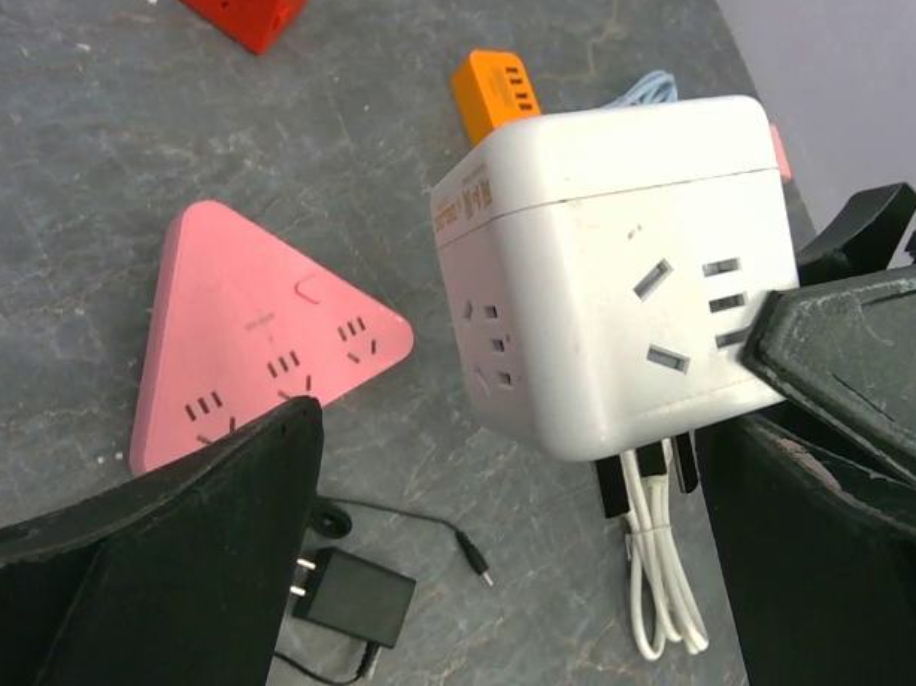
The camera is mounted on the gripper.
Of the white cube adapter or the pink triangular power strip, which would a left-moving sweep hit last?
Answer: the pink triangular power strip
Which half, top or bottom, does the pink triangular power strip occupy after the frame is given a three-quarter turn clockwise?
Answer: bottom
If a photographer sorted just the pink triangular power strip and the white cube adapter into near and far layers, would the pink triangular power strip go in the foreground or the background?
Answer: the background
A gripper starting at the camera moves straight at a fixed speed. Which of the pink triangular power strip or the white cube adapter takes less time to reach?
Answer: the white cube adapter
To get the white cube adapter more centred, should the arm rotate the camera a bit left?
Answer: no
